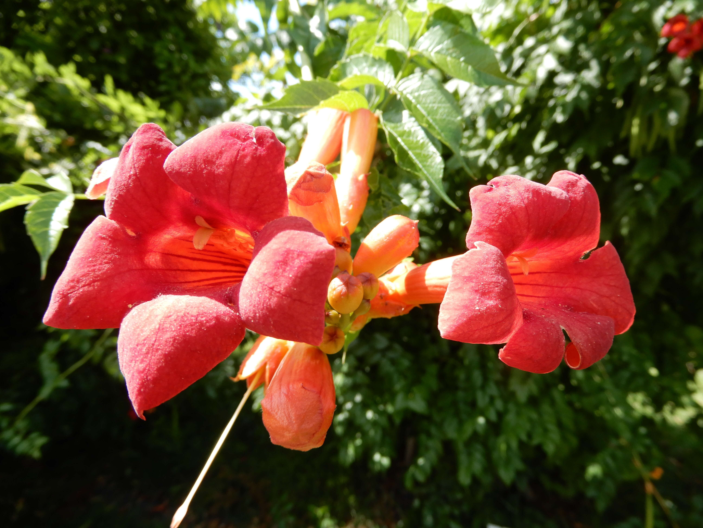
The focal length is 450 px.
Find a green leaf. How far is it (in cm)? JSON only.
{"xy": [415, 149], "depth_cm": 17.8}
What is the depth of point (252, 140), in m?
0.126
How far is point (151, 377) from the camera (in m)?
0.115
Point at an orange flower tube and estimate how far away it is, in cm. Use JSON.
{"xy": [356, 165], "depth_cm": 18.5}
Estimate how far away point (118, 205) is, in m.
0.137
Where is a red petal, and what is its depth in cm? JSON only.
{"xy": [288, 282], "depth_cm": 11.2}
